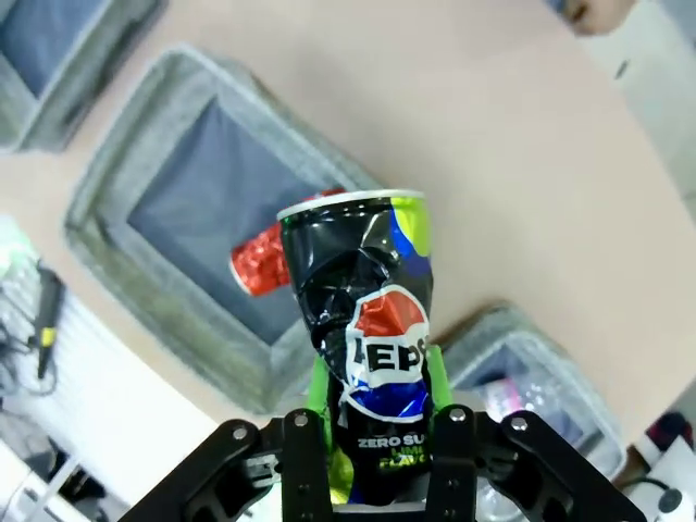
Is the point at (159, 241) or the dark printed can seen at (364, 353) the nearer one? The dark printed can seen at (364, 353).
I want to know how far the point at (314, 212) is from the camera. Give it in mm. 114 millimeters.
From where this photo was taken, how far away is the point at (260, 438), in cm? 10.1 centimeters.
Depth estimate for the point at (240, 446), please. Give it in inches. 3.8 inches.
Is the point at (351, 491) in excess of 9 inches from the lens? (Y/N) N.
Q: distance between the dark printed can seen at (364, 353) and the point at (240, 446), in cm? 4.3 centimeters.
